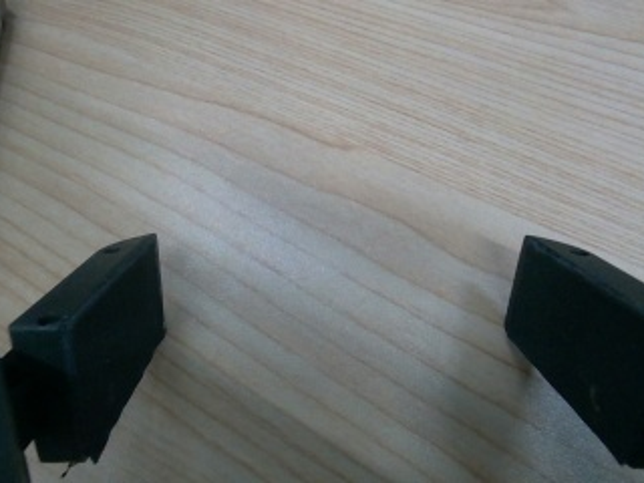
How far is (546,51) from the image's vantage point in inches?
5.85

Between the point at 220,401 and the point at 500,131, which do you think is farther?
the point at 500,131

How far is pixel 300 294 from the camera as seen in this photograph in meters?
0.10

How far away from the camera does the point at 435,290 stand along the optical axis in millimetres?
107

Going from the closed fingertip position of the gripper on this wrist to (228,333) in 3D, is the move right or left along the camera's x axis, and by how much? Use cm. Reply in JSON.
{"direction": "left", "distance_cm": 2.2}

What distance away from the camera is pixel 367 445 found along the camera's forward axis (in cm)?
9.0

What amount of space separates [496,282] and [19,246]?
0.12 meters

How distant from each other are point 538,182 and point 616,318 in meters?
0.06

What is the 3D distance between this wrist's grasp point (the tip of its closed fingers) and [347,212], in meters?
0.02

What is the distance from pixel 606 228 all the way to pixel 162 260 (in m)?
0.11

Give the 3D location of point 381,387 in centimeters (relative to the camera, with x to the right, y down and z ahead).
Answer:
(1.3, 3.2, 9.6)

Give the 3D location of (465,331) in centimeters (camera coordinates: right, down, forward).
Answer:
(3.3, 2.1, 10.3)

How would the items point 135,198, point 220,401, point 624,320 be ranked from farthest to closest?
1. point 135,198
2. point 220,401
3. point 624,320

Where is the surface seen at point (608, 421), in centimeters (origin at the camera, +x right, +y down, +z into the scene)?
(4.3, 2.7, 6.9)

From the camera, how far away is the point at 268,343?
9.9 cm

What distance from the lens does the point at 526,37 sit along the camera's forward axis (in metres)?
0.15

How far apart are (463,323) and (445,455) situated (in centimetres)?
2.9

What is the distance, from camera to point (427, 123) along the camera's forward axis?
0.13 metres

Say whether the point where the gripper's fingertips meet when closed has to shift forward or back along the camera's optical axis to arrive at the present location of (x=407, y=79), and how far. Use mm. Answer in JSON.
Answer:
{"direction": "forward", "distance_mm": 27}

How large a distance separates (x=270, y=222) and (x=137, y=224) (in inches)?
1.37

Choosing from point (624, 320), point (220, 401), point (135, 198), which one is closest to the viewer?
point (624, 320)

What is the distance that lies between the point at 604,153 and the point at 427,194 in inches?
2.13

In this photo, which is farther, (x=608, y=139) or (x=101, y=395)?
(x=608, y=139)

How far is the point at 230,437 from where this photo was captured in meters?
0.09

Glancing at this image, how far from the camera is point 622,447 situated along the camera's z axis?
0.07 m

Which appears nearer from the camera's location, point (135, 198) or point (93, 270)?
point (93, 270)

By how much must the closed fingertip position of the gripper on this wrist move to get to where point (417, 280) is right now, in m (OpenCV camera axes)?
(0.022, 0.003, -0.005)
